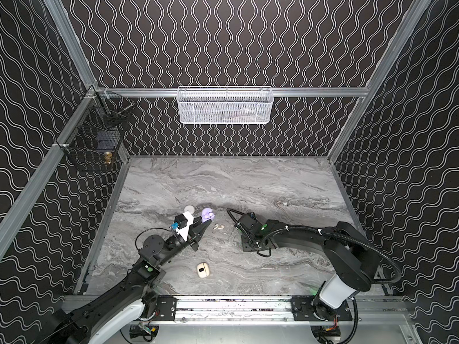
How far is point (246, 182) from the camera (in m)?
1.123
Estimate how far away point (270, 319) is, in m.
0.750
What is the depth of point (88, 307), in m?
0.479
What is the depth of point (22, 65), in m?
0.599
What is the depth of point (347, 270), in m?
0.462
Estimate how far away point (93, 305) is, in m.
0.486
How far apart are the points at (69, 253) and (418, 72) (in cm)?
138.2
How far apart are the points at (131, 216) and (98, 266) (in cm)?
23.8
